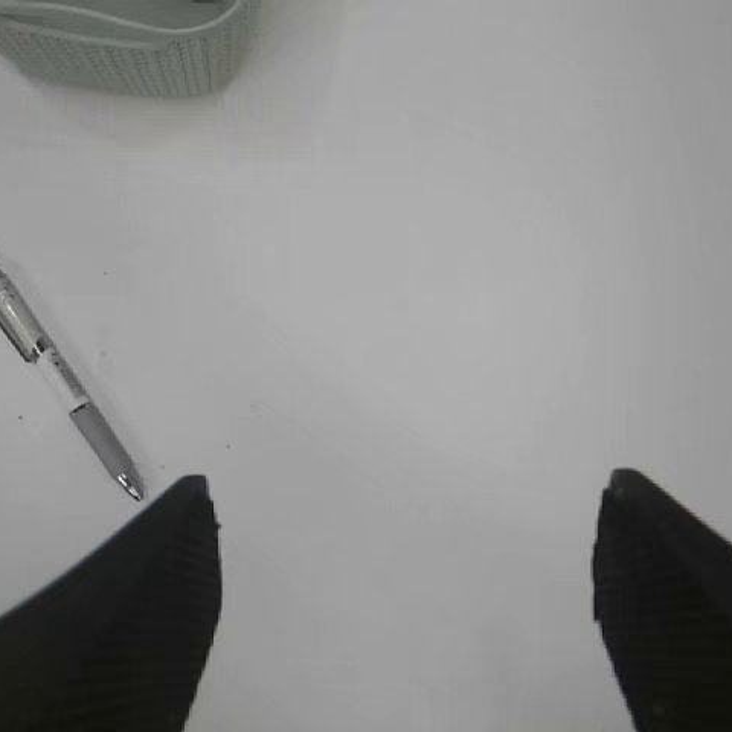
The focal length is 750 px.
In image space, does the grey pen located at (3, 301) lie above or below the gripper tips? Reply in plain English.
The grey pen located at (3, 301) appears above the gripper tips in the photo.

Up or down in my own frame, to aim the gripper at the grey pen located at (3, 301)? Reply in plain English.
It's down.

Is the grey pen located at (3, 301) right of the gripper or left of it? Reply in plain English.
Left for the grey pen located at (3, 301).

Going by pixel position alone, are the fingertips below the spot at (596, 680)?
No.

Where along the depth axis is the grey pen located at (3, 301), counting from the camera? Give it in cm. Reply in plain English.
Somewhere near 38.1 cm.

